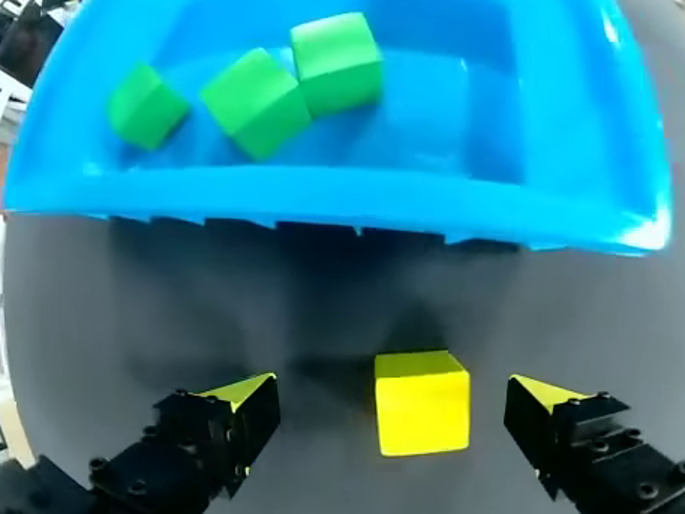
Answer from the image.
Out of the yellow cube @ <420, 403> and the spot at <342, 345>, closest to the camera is the yellow cube @ <420, 403>.
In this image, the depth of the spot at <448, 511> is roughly 0.113 m.
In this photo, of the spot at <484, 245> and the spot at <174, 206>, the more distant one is the spot at <484, 245>.
